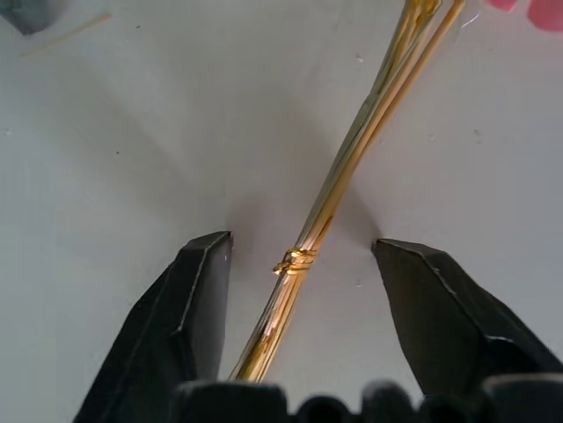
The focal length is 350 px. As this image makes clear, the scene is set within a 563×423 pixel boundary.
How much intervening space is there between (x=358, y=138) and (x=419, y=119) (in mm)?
18

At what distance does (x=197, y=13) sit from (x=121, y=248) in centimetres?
7.6

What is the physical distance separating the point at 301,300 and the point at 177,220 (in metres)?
0.045

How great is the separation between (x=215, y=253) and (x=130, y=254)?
3.9 centimetres

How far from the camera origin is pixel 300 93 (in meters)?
0.105

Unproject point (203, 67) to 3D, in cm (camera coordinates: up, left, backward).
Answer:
(4.4, 2.3, -10.6)

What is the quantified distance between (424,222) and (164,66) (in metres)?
0.092

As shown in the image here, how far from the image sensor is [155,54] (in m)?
0.107

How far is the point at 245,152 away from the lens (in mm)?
107

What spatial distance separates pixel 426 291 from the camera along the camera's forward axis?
2.98 inches

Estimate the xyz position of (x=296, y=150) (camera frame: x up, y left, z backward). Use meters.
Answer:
(0.018, -0.006, -0.105)

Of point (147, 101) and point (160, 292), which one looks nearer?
point (160, 292)

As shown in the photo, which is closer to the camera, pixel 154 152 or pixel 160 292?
pixel 160 292

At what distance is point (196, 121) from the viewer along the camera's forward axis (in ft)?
0.351

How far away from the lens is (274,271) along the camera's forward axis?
0.342 feet

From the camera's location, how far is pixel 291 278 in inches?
4.02

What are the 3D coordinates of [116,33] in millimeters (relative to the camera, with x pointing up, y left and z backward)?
(55, 50, -107)

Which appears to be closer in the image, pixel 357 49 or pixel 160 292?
pixel 160 292

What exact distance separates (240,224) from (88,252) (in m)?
0.049

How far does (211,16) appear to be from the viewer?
0.106 m

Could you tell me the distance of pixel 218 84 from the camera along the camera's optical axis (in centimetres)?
10.6
